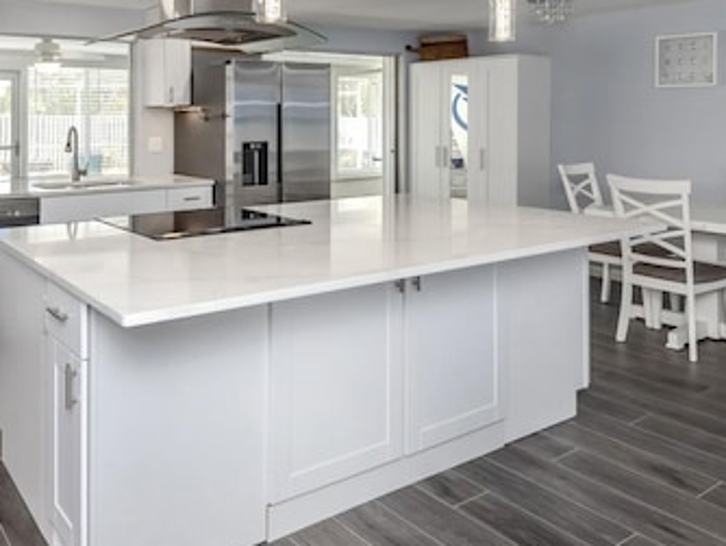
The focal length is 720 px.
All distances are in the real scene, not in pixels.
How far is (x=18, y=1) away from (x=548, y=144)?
180 inches

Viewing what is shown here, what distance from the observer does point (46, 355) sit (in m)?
2.15

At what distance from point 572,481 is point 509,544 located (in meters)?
0.54

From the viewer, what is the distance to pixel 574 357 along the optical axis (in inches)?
135

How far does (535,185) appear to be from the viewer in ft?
21.5

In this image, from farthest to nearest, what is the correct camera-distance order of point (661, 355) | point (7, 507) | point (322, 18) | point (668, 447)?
point (322, 18) → point (661, 355) → point (668, 447) → point (7, 507)

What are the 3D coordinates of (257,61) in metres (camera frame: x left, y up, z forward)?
(0.83, 1.66, 5.49)

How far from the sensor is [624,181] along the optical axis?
4545mm

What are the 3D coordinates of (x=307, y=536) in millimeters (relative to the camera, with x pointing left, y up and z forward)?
(190, -828, 2423)

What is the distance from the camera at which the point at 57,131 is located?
5.57 m

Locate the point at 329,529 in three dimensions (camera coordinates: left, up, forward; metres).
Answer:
(0.12, -0.82, 2.47)

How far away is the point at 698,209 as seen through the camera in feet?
16.2

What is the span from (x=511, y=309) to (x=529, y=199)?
3.70 meters

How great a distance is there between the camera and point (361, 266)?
2226mm

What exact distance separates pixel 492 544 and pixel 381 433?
0.48 meters

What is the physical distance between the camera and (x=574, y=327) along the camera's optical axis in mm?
3419

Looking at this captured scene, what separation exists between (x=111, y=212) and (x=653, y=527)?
3.59 meters

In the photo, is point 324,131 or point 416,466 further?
point 324,131

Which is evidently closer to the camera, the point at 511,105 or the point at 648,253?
the point at 648,253

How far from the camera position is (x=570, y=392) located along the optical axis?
3.43 meters

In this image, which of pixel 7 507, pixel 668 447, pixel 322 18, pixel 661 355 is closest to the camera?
pixel 7 507

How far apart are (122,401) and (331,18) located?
4777mm

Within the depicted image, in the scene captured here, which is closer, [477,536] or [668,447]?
[477,536]
